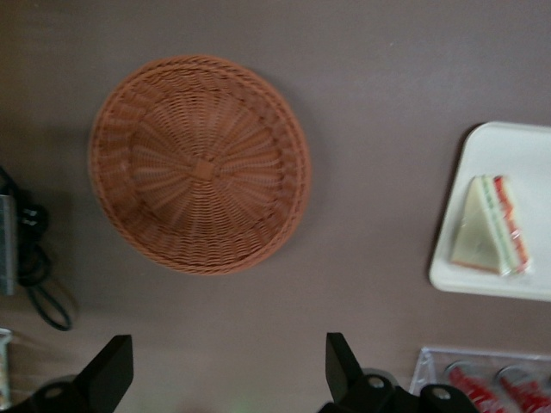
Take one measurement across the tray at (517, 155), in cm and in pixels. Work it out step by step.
True size: about 27.4 cm
Edge pixels: (488, 295), (506, 123)
Size in pixels = sqrt((506 - 488)^2 + (295 - 123)^2) = 173 px
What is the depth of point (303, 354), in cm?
59.5
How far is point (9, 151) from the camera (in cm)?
48.9
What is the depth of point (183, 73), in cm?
40.7
